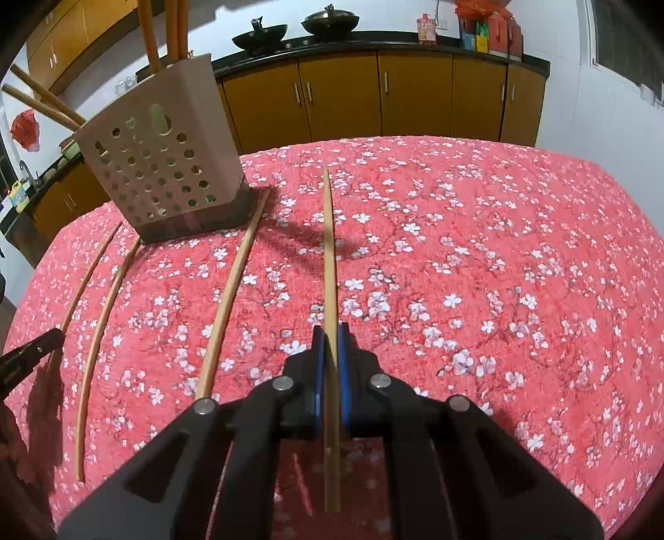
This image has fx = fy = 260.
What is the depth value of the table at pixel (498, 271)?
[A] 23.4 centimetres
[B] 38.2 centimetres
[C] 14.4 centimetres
C

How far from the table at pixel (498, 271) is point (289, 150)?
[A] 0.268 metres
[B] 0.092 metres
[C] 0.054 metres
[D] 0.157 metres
A

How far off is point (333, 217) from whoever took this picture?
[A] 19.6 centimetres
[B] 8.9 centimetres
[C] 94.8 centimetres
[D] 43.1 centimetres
A

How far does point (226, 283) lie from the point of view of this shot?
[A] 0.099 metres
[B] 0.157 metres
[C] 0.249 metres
B

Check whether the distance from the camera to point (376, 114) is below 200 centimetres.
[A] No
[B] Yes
B

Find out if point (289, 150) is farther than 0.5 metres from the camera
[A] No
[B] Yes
A

